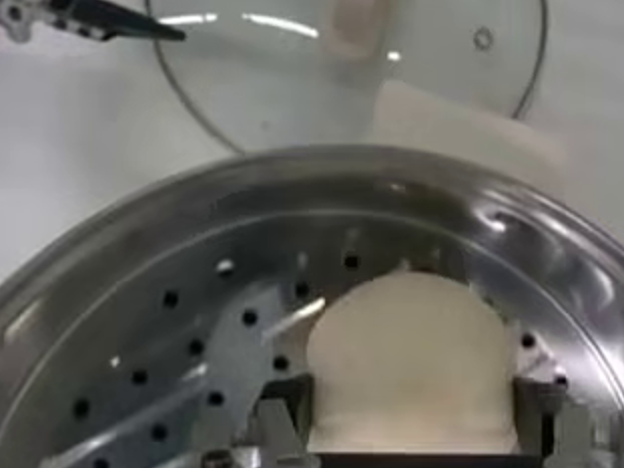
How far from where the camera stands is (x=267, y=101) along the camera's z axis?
43.8 cm

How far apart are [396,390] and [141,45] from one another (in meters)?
0.32

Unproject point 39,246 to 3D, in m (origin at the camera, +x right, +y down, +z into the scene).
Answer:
(-0.164, 0.007, 0.421)

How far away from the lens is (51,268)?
252mm

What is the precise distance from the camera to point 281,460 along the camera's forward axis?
15.0cm

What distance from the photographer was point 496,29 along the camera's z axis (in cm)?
45.9

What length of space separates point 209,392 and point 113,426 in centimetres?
3.9

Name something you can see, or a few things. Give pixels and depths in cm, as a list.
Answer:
- bun [408, 358]: 21.7 cm

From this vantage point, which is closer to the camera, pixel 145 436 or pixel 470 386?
pixel 470 386

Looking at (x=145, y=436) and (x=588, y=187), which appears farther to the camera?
(x=588, y=187)

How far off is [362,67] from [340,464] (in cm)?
33.4

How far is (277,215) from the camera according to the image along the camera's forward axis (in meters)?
0.24

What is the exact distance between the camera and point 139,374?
10.45 inches

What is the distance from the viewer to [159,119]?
0.44m

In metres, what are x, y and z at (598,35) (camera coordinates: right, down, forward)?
(0.210, -0.145, 0.467)

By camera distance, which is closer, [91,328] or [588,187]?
[91,328]

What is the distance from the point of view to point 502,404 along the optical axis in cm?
21.0

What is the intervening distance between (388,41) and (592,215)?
0.18m
